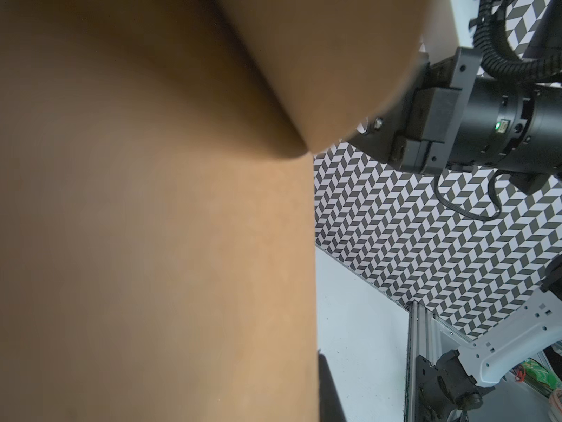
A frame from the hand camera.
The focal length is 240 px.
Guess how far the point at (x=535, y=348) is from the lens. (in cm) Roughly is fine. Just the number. 30
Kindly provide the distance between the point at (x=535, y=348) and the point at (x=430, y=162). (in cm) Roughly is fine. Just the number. 37
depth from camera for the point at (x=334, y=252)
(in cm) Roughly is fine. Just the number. 76
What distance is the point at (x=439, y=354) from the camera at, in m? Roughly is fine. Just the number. 0.54
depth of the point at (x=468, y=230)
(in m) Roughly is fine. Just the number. 0.56
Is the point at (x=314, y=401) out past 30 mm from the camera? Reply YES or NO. YES
